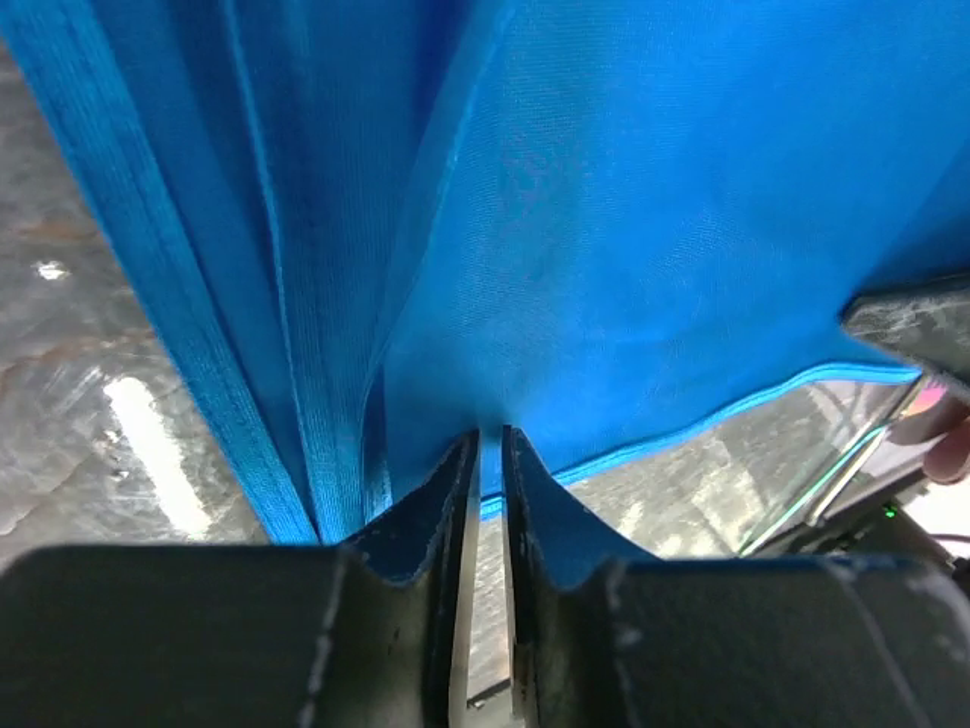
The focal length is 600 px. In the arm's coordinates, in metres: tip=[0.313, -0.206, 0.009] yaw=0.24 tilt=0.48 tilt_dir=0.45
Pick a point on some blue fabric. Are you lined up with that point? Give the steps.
Blue fabric: at (402, 223)
Where the gripper would land: (480, 430)
Error right in the picture ≈ -0.014 m
Error up in the picture ≈ 0.065 m
Picture right, in the arm's axes = (cos(yaw), sin(yaw)) = (cos(0.24), sin(0.24)) = (0.971, 0.238)
Picture up, in the arm's axes = (-sin(yaw), cos(yaw)) = (-0.238, 0.971)
Move = error right * picture right + error up * picture up = -0.014 * (0.971, 0.238) + 0.065 * (-0.238, 0.971) = (-0.029, 0.060) m
Target = tip + move = (0.313, -0.206) + (-0.029, 0.060) = (0.284, -0.146) m
Length of the move = sqrt((-0.029)^2 + 0.060^2) = 0.067 m
Lined up (within 0.02 m)? 0.067 >= 0.02, so no
